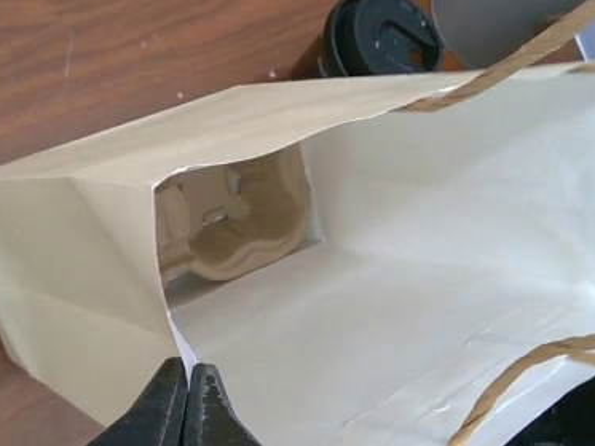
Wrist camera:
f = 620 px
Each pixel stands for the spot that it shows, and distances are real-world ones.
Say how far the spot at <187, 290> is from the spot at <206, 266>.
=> The distance from the spot at <187, 290> to the spot at <206, 266> is 19mm.
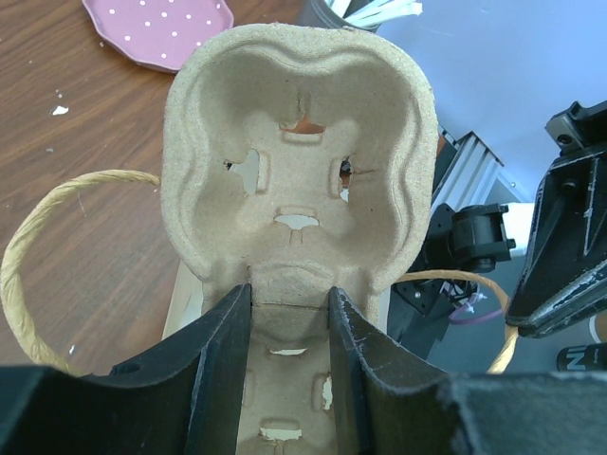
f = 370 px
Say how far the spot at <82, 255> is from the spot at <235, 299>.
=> The distance from the spot at <82, 255> to the spot at <235, 299> is 365mm.
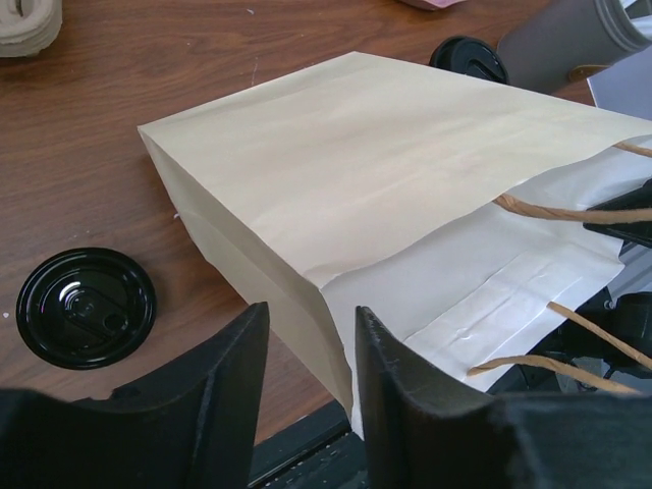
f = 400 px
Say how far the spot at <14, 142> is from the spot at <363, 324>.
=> The distance from the spot at <14, 142> to the spot at <363, 324> is 350mm.
